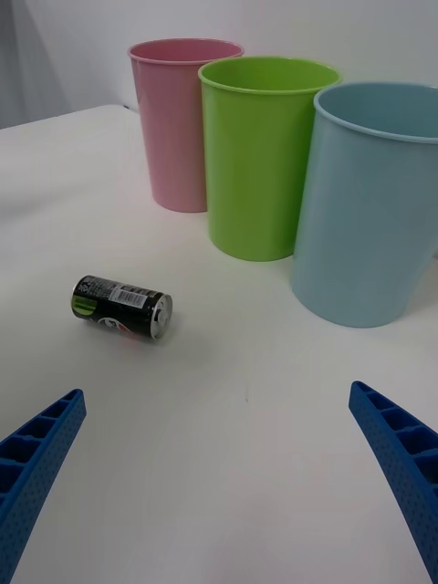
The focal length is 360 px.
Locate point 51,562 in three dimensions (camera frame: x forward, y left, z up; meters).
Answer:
(0.261, 0.120, -0.197)

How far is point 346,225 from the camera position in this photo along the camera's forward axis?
13.52 inches

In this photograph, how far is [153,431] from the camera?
0.332 m

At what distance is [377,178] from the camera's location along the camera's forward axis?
297mm

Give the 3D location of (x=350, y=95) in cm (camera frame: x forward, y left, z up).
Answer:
(37.7, -14.4, 21.2)

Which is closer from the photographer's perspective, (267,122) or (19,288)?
(267,122)

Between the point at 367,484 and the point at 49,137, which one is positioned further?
the point at 49,137

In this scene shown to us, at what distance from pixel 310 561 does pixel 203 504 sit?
8.8cm

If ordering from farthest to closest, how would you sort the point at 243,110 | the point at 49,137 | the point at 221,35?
the point at 49,137 > the point at 221,35 > the point at 243,110

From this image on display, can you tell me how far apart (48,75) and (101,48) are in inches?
18.63

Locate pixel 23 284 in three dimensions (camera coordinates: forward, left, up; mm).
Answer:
(476, 256, 14)

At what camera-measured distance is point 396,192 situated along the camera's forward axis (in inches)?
11.71

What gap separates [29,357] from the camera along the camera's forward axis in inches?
15.43

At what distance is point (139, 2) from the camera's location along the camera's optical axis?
0.764 meters

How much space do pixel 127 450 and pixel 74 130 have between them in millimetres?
820

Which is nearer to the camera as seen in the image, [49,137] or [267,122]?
[267,122]

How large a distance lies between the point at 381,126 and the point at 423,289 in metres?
0.212

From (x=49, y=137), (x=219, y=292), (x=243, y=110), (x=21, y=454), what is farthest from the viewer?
(x=49, y=137)

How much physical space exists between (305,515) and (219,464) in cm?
7.8

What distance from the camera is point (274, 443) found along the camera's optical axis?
324 mm

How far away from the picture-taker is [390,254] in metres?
0.345

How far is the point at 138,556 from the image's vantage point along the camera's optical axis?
263mm

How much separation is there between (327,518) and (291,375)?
13.3cm
